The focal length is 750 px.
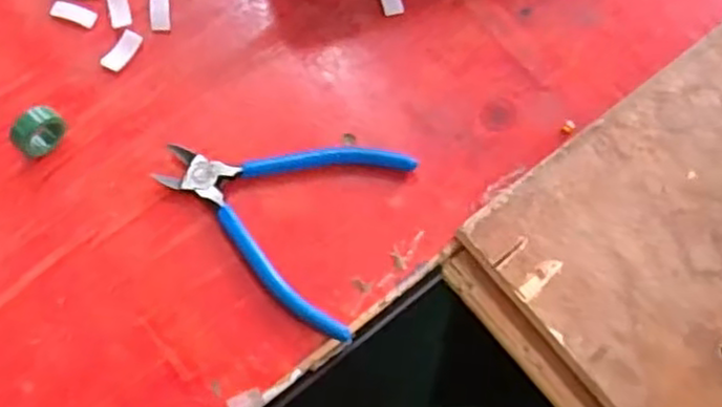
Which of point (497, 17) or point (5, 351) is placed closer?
point (5, 351)

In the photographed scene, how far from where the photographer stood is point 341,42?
0.500 meters

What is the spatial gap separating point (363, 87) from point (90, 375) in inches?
9.42

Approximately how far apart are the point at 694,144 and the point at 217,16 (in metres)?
0.319

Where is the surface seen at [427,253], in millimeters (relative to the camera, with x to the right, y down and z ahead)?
(40, 30, 447)

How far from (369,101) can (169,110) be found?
128mm

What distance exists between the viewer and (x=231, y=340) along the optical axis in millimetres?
420

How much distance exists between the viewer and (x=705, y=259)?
0.438m

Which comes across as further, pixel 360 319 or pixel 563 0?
pixel 563 0

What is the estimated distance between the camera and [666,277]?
1.423ft

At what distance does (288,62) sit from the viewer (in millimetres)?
494

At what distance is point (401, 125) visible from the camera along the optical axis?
479 mm

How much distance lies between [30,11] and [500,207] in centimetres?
33.1

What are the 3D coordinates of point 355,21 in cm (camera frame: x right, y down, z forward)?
(-0.4, -12.4, 50.7)

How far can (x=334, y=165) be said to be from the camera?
18.27 inches

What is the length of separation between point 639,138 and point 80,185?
34.5 centimetres

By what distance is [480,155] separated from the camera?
0.474m

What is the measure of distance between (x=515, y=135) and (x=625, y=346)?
14.6 centimetres

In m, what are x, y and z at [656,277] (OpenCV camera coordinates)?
(0.172, 0.043, 0.433)

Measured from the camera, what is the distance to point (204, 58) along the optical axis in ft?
1.607

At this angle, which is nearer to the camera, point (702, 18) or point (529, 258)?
point (529, 258)
